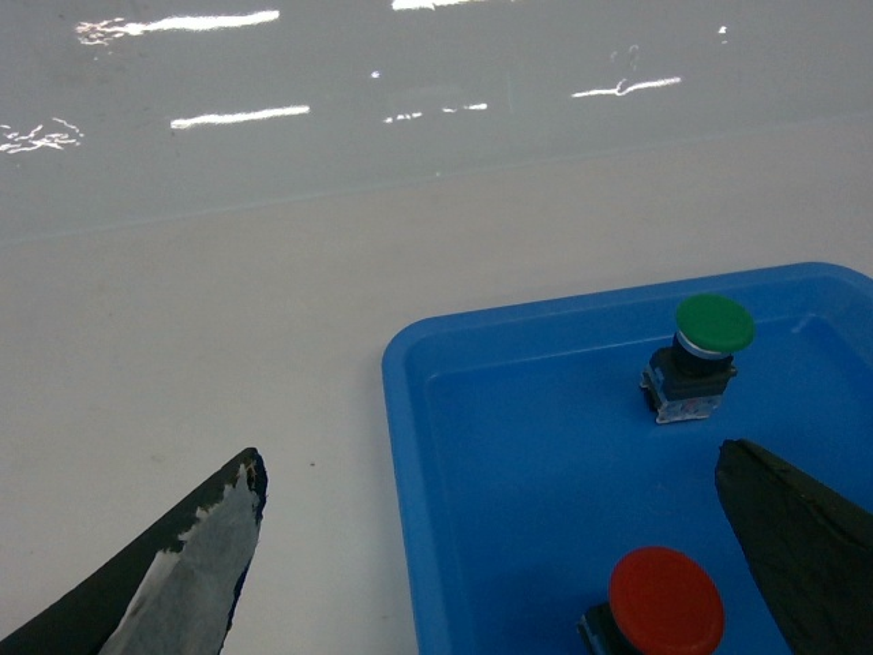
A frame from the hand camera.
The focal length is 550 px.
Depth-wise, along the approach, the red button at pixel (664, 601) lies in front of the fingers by 41 mm.
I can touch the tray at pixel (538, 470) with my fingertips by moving 43 mm right, 145 mm down and 151 mm forward.
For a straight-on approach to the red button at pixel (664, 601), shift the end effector 66 mm right and 101 mm down.
